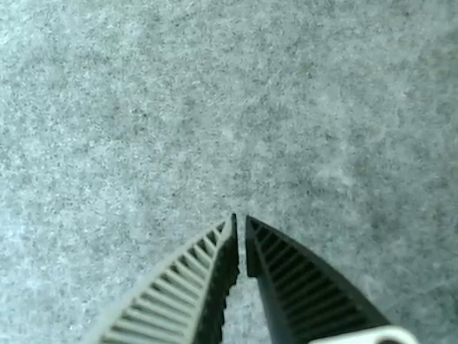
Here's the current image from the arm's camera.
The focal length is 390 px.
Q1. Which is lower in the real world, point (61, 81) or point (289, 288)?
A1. point (61, 81)

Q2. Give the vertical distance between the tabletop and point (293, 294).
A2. about 6.2 cm

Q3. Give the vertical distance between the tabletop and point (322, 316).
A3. about 6.8 cm

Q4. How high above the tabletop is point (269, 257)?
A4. about 4.8 cm

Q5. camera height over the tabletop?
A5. about 15.9 cm

